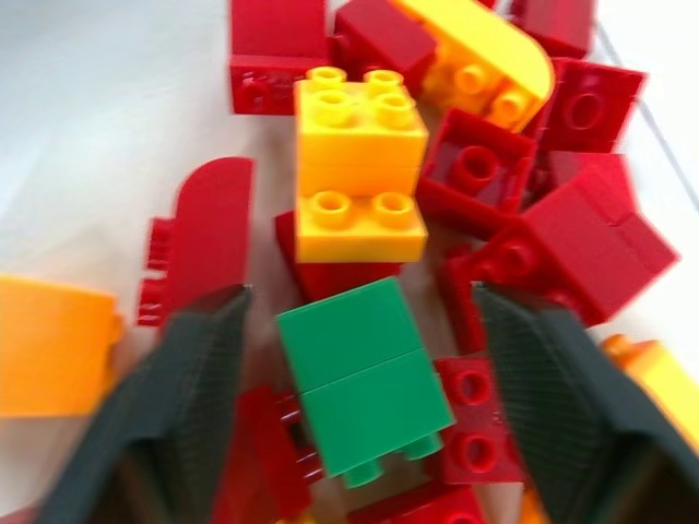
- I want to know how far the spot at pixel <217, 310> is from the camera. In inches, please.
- Around 3.1 in.
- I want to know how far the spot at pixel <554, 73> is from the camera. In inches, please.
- Around 5.2 in.
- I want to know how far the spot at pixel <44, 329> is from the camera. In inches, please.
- Around 3.6 in.
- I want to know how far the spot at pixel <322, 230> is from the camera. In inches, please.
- Around 4.0 in.
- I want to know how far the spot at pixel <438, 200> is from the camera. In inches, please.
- Around 4.8 in.
